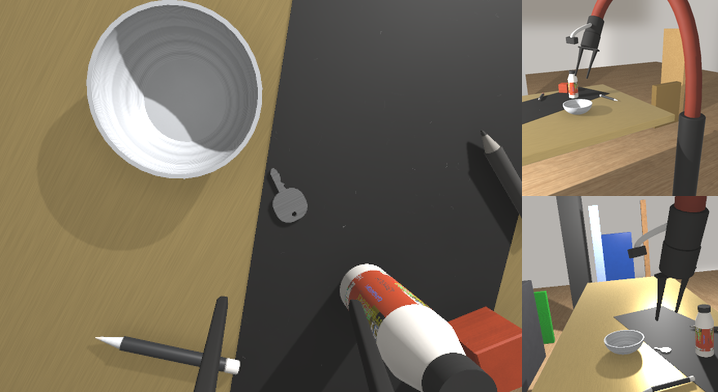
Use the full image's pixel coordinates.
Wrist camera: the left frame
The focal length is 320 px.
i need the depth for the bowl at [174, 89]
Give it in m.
Estimated at 0.242 m.

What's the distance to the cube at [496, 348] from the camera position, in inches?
Maybe 9.4 in.

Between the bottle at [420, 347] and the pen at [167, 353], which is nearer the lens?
I'd say the bottle.

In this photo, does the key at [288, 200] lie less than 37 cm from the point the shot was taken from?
yes

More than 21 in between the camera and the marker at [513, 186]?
no

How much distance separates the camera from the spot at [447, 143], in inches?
10.3 in, roughly.

